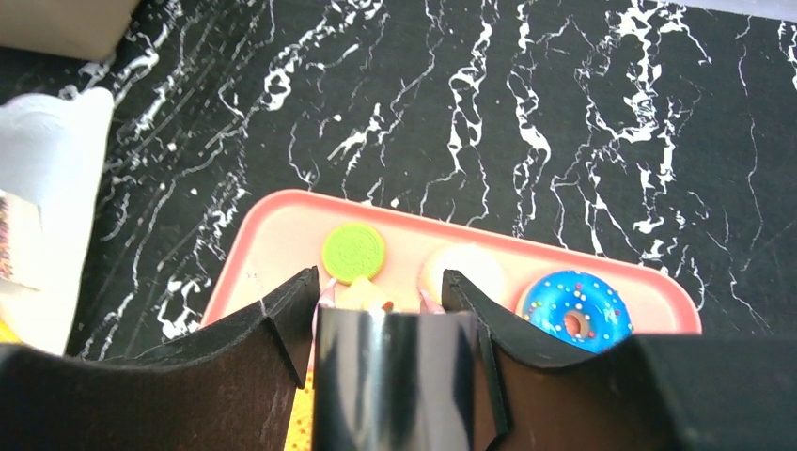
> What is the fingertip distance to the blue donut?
5.7 inches
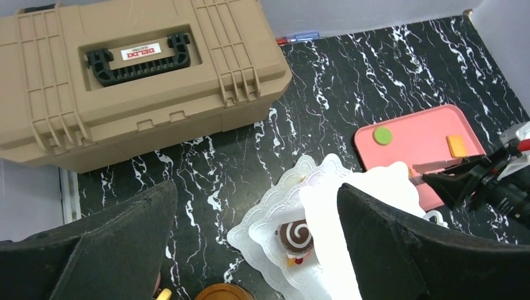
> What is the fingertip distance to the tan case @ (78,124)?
13.2 inches
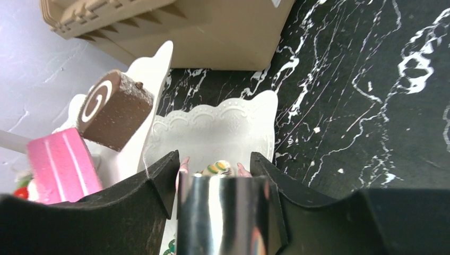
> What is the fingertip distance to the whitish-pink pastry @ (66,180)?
3.8 inches
